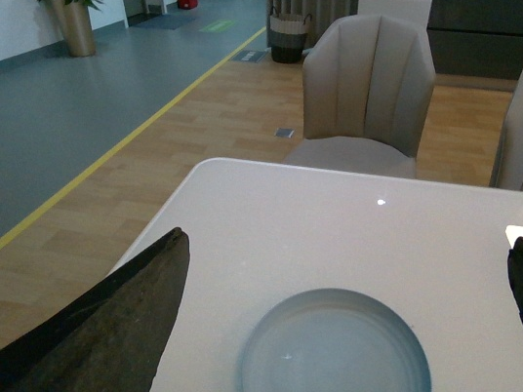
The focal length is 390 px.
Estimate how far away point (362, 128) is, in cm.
124.3
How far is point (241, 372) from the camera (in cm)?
42.7
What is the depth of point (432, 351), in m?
0.447
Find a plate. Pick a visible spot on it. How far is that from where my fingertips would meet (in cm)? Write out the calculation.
Where the fingertips would meet: pixel (345, 245), depth ≈ 10.2 cm
Plate: pixel (334, 343), depth ≈ 45.4 cm
Forward = object depth - fingertip depth = 45.4 - 10.2 = 35.2 cm
Right of the fingertips ≈ 1.7 cm
Down from the fingertips ≈ 19.0 cm
Distance = √(forward² + right² + down²) = √(35.2² + 1.7² + 19.0²) = 40.0 cm
